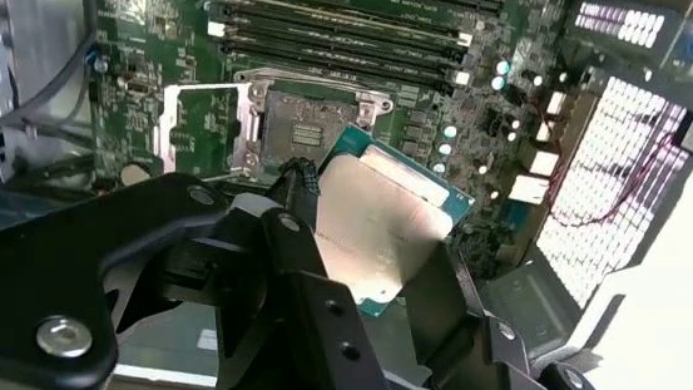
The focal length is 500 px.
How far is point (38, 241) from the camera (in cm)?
7.7
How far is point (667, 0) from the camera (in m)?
0.211
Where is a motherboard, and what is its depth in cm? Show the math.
Position in the image: (233, 69)
Edges: (94, 87), (529, 100)
Apparent span = √((529 − 94)² + (100 − 87)²) = 435 px
Real span ≈ 27.9 cm
Depth = focal length × real span / apparent span = 500 × 27.9 / 435 = 32.1 cm
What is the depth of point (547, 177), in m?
0.320
